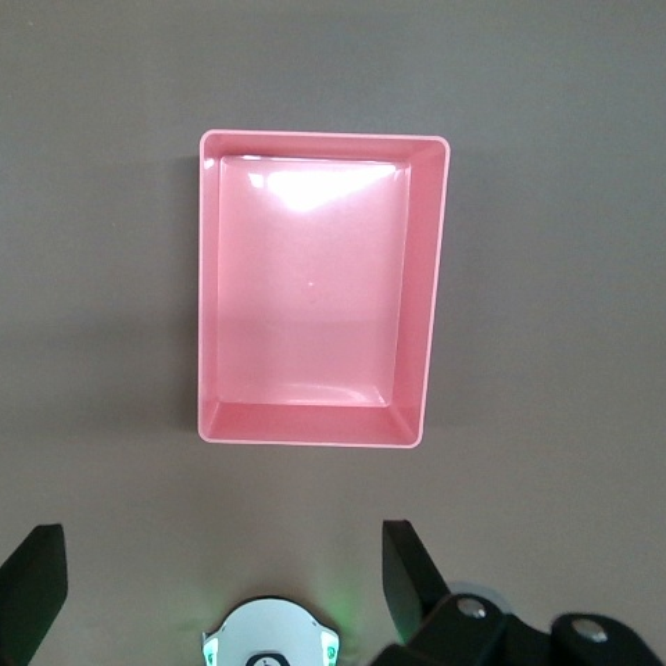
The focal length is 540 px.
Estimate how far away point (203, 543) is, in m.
0.721
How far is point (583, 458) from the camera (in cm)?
68.4
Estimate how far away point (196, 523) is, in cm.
71.4
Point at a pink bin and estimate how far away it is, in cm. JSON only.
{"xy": [312, 278], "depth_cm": 64.0}
